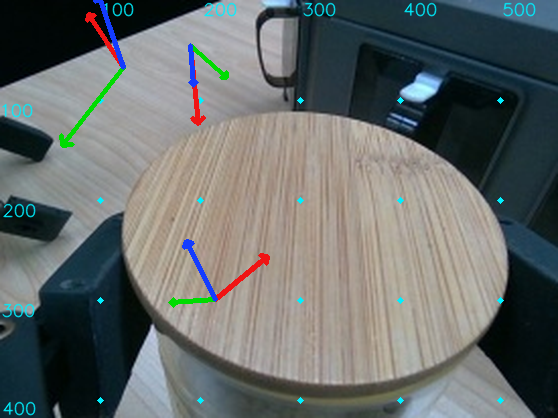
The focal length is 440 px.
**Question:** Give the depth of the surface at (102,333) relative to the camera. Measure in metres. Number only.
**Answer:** 0.068

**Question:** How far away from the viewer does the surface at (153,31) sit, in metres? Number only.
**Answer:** 0.519

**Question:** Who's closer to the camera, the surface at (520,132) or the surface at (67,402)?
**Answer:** surface at (67,402)

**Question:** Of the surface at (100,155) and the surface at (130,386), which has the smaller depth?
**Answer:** surface at (130,386)

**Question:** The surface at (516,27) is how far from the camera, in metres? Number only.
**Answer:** 0.183

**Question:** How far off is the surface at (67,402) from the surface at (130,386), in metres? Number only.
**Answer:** 0.166

